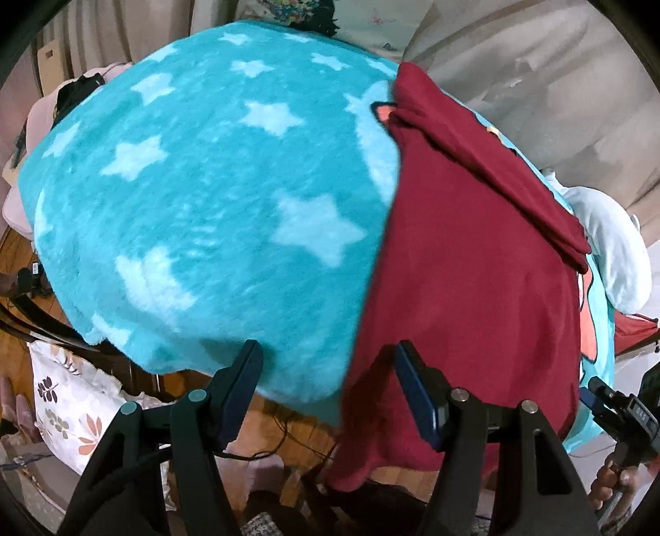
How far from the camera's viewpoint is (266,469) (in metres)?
0.662

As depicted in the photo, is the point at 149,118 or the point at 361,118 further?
the point at 361,118

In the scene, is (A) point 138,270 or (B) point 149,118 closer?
(A) point 138,270

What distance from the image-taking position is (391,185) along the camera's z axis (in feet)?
0.617

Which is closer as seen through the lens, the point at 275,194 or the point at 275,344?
the point at 275,344

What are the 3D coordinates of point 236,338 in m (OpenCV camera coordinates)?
(-0.048, 0.031, 0.123)

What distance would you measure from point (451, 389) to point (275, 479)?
901mm

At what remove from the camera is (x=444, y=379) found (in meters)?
0.082

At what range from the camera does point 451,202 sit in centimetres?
19.0

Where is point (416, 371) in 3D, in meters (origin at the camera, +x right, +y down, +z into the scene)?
(0.034, 0.036, 0.090)

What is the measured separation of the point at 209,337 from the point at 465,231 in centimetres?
19.8

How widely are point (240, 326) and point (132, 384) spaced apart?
0.528 metres

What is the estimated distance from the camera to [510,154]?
262 millimetres

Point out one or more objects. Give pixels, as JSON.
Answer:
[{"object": "pale blue cloth", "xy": [611, 252]}, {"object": "floral-print fabric", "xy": [70, 408]}]

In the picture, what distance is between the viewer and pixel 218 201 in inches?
5.51

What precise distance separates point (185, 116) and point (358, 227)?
173 mm

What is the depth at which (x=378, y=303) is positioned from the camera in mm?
141

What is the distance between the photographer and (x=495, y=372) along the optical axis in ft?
0.454
